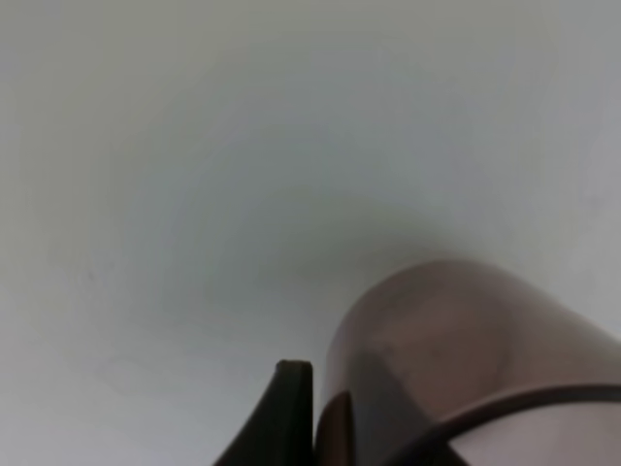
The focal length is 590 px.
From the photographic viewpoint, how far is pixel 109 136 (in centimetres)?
15.2

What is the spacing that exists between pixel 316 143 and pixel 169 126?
38mm

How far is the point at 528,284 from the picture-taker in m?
0.17

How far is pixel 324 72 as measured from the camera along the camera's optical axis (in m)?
0.15

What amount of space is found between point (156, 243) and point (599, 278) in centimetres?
12.0

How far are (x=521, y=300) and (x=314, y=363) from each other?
0.06 metres

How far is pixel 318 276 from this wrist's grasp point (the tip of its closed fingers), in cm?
4.1

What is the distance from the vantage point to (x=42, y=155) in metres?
0.15

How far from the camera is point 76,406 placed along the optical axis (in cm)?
16.2

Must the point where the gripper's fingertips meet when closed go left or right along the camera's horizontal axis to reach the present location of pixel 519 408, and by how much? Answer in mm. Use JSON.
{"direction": "right", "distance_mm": 53}

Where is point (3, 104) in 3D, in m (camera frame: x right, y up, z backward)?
(-0.079, 0.033, -0.150)

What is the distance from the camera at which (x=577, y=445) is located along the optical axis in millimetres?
166

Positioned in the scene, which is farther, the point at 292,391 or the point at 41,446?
the point at 41,446

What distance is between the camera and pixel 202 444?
0.17 meters

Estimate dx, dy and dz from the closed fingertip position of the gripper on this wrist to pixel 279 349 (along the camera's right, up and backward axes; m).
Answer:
(-0.013, -0.001, -0.038)

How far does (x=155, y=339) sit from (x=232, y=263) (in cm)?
2.9

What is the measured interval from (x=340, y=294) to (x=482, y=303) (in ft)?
0.14

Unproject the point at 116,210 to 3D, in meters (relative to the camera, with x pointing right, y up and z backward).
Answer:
(-0.052, 0.007, -0.155)

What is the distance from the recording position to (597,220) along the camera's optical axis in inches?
6.30

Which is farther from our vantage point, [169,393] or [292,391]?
[169,393]

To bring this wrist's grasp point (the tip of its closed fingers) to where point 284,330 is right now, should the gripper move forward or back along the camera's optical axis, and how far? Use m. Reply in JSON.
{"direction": "forward", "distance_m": 0.037}

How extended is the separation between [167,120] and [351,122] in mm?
48

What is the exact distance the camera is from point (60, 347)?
0.523 feet

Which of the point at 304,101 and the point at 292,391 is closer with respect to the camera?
the point at 292,391

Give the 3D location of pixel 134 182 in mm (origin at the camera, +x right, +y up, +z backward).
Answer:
(-47, 14, -154)
